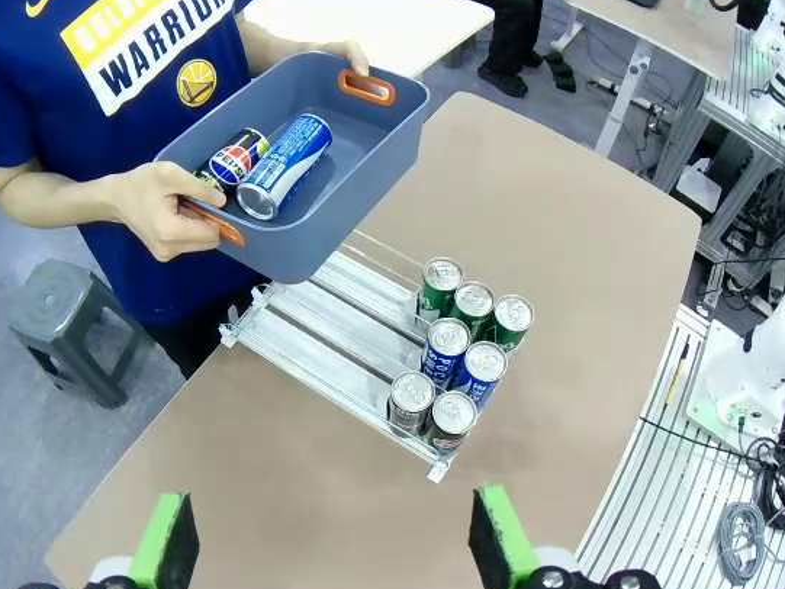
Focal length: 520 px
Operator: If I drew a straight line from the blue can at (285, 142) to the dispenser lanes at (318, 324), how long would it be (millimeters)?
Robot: 311
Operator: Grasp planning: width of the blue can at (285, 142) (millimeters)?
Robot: 49
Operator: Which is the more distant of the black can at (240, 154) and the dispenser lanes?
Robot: dispenser lanes
